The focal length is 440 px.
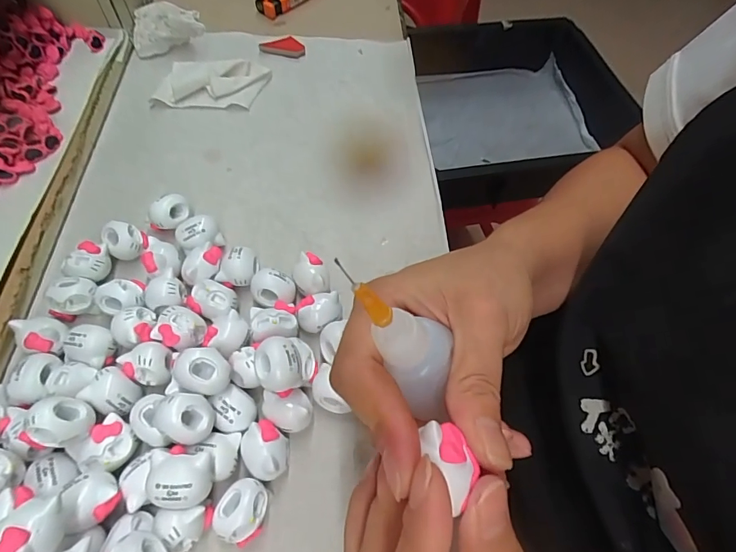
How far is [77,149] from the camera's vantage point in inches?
11.67

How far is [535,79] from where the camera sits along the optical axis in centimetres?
76.9

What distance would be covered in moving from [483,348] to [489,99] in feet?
2.244

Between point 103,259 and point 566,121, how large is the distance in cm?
70.0

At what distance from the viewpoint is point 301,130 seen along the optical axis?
0.334 meters

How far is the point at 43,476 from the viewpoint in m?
0.190

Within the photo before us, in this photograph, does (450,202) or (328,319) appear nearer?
(328,319)

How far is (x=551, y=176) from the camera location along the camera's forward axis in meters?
0.586

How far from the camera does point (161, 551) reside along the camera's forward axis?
0.172m

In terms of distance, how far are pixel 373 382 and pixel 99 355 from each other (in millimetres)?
166

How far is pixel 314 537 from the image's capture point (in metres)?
0.201

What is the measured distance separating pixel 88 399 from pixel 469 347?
17.8cm

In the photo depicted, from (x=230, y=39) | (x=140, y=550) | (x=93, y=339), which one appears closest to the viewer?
(x=140, y=550)

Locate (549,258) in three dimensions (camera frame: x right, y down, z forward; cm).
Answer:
(8.9, -0.8, 21.4)

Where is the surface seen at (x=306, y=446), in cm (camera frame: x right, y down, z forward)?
(-3.1, 8.7, 22.2)

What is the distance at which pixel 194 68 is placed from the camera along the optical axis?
0.346 m

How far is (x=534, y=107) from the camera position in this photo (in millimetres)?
716

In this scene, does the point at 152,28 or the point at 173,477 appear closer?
the point at 173,477

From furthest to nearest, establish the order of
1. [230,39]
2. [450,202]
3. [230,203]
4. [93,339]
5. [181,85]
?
[450,202], [230,39], [181,85], [230,203], [93,339]

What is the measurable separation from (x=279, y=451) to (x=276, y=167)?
19.2cm

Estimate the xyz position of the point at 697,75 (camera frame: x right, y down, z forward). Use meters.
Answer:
(0.185, -0.112, 0.245)

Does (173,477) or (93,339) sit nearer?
(173,477)

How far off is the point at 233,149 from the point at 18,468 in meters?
0.224
